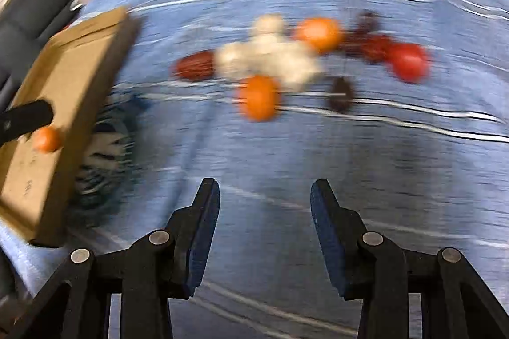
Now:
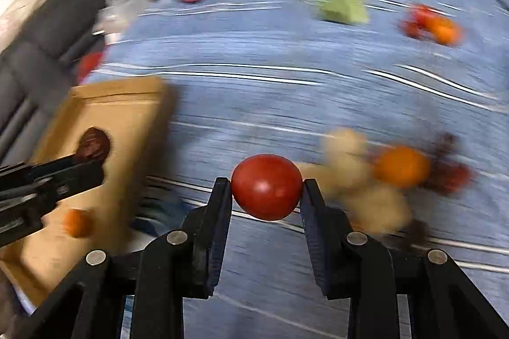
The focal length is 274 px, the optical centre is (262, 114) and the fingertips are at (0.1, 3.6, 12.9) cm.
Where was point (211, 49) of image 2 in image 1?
out of view
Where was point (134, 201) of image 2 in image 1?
[97, 110]
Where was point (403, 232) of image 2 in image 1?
[327, 92]
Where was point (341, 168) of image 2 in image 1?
[263, 42]
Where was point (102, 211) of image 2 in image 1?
[70, 125]
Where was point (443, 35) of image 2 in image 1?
out of view
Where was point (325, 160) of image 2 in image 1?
[250, 39]
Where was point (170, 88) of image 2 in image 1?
[134, 21]
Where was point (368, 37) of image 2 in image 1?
out of view
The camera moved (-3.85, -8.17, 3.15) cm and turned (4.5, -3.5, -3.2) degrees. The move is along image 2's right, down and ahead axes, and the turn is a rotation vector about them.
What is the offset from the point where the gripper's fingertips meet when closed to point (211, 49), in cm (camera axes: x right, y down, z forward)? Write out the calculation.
Match in image 1: out of view, so can't triangulate
Depth ≈ 35.0 cm
Right of the camera ≈ -6.8 cm
Down from the camera ≈ -8.6 cm
From the fingertips = (right, down, depth) − fingertips = (-6.8, -8.6, 35.0) − (0.1, 3.6, 12.9) = (-6.9, -12.2, 22.1) cm
Between the fingers? no
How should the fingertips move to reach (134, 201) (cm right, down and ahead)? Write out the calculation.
Match in image 1: (97, 110)
Lens distortion: too large to triangulate
Depth ≈ 23.7 cm
Right of the camera ≈ -12.5 cm
Down from the camera ≈ 8.6 cm
From the fingertips = (right, down, depth) − fingertips = (-12.5, 8.6, 23.7) − (0.1, 3.6, 12.9) = (-12.6, 5.0, 10.8) cm
Between the fingers? no
